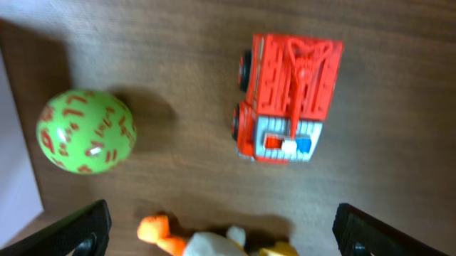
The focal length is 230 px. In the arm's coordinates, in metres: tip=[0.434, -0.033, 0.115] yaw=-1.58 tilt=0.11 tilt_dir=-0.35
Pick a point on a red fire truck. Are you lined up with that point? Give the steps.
Red fire truck: pixel (288, 66)
Going straight down, the gripper lands at: (221, 122)
Error right in the picture ≈ 0.038 m
Error up in the picture ≈ 0.054 m
Picture right, in the arm's axes = (cos(yaw), sin(yaw)) = (cos(-1.58), sin(-1.58)) = (-0.009, -1.000)
Picture up, in the arm's axes = (-sin(yaw), cos(yaw)) = (1.000, -0.009)
Move = error right × picture right + error up × picture up = 0.038 × (-0.009, -1.000) + 0.054 × (1.000, -0.009) = (0.054, -0.038) m
New position = tip + move = (0.434, -0.033) + (0.054, -0.038) = (0.488, -0.071) m
Length of the move = √(0.054² + (-0.038)²) = 0.066 m
Lined up (within 0.02 m)? 0.066 ≥ 0.02, so no
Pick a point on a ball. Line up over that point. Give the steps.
Ball: pixel (86, 128)
Going straight down, the gripper lands at: (221, 122)
Error right in the picture ≈ -0.090 m
Error up in the picture ≈ 0.014 m, ignoring height (the point only appears below the landing spot because of the viewpoint)
Picture right, in the arm's axes = (cos(yaw), sin(yaw)) = (cos(-1.58), sin(-1.58)) = (-0.009, -1.000)
Picture up, in the arm's axes = (-sin(yaw), cos(yaw)) = (1.000, -0.009)
Move = error right × picture right + error up × picture up = -0.090 × (-0.009, -1.000) + 0.014 × (1.000, -0.009) = (0.015, 0.090) m
New position = tip + move = (0.434, -0.033) + (0.015, 0.090) = (0.449, 0.057) m
Length of the move = √(0.015² + 0.090²) = 0.091 m
Already lined up (within 0.02 m)? 0.091 ≥ 0.02, so no
